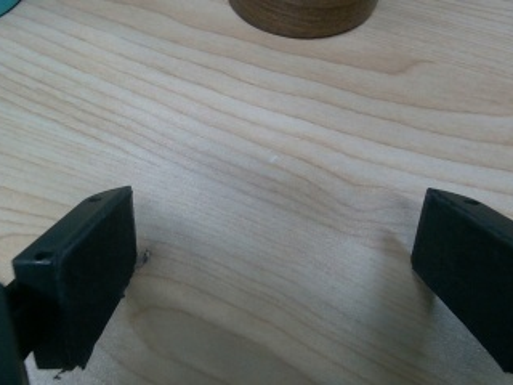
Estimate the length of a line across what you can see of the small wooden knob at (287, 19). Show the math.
Real span ≈ 4.9 cm
Opposite edges: (246, 19), (364, 19)
Span in the image = 364 - 246 = 118 px
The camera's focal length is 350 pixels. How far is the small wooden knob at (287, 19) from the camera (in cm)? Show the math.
Depth = focal length · real span / span in the image = 350 · 4.9 / 118 = 14.5 cm
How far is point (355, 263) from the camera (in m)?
0.100
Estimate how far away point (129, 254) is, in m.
0.090
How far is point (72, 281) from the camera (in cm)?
6.2
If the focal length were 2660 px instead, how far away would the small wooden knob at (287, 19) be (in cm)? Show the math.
Depth = focal length · real span / span in the image = 2660 · 4.9 / 118 = 110.5 cm
